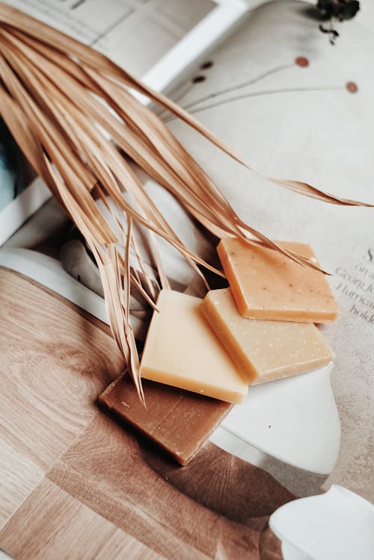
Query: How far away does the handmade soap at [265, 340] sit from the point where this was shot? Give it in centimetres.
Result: 40.7 centimetres
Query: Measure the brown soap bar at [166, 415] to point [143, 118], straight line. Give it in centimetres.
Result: 17.0 centimetres
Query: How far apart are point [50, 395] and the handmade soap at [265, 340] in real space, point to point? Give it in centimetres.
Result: 11.5 centimetres
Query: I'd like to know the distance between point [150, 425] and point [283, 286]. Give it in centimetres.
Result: 10.4 centimetres
